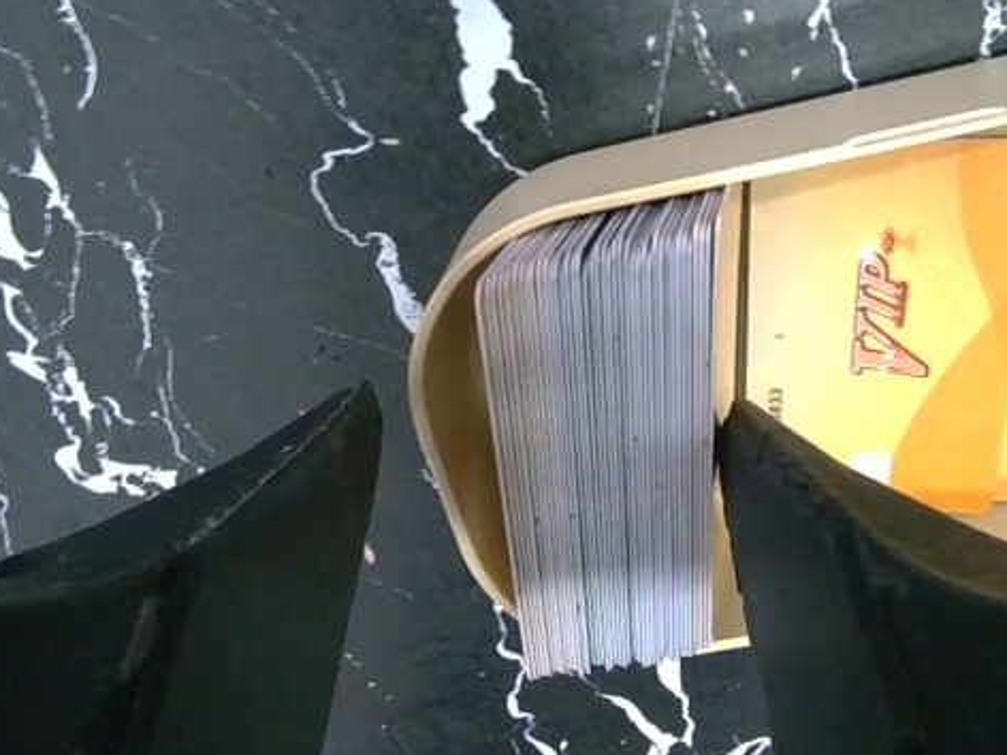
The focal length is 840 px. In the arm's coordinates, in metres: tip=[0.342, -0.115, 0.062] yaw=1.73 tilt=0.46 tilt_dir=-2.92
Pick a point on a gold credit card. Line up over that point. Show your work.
Gold credit card: at (899, 265)
Where the gripper would land: (543, 411)
Error right in the picture ≈ 0.069 m
Error up in the picture ≈ 0.018 m
Picture right, in the arm's axes = (cos(yaw), sin(yaw)) = (cos(1.73), sin(1.73)) = (-0.159, 0.987)
Picture up, in the arm's axes = (-sin(yaw), cos(yaw)) = (-0.987, -0.159)
Move = error right × picture right + error up × picture up = 0.069 × (-0.159, 0.987) + 0.018 × (-0.987, -0.159) = (-0.029, 0.065) m
Target = tip + move = (0.342, -0.115) + (-0.029, 0.065) = (0.313, -0.050) m
Length of the move = √((-0.029)² + 0.065²) = 0.071 m
Lined up before the move (within 0.02 m)? 0.071 ≥ 0.02, so no
